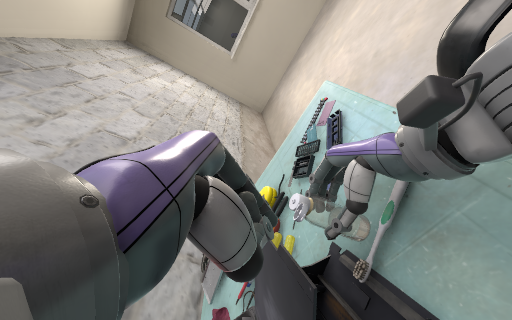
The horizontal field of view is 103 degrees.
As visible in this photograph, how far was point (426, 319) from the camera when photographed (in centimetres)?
19.0

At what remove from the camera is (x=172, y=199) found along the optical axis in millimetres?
68

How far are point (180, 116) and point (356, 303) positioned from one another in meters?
2.13

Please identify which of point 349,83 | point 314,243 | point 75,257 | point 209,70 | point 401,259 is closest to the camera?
point 75,257

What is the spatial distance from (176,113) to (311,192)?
2061 millimetres

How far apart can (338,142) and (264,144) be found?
2288 mm

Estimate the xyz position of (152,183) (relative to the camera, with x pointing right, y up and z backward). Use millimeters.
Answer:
(-34, -8, -66)

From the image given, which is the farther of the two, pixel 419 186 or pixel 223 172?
pixel 419 186

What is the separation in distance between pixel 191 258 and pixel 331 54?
8.052 feet

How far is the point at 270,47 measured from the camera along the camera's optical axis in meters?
3.59

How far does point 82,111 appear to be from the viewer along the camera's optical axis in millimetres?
1373

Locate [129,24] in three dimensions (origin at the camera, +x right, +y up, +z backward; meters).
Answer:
(-2.027, 2.172, -3.266)

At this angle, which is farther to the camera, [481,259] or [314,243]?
[314,243]

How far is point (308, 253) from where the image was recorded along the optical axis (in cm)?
37.3

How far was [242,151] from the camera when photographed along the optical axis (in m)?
2.17

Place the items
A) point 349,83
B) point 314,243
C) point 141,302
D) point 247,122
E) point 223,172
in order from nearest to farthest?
point 223,172
point 314,243
point 141,302
point 349,83
point 247,122

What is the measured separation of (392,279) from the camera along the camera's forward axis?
0.777ft

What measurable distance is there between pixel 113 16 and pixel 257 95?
2418 mm

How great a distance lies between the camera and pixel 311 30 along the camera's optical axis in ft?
11.07

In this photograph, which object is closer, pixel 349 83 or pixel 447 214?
pixel 447 214

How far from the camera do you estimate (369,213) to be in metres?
0.30

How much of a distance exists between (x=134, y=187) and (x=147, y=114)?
1.97 m

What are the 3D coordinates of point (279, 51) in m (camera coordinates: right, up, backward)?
(0.419, 1.936, -3.635)
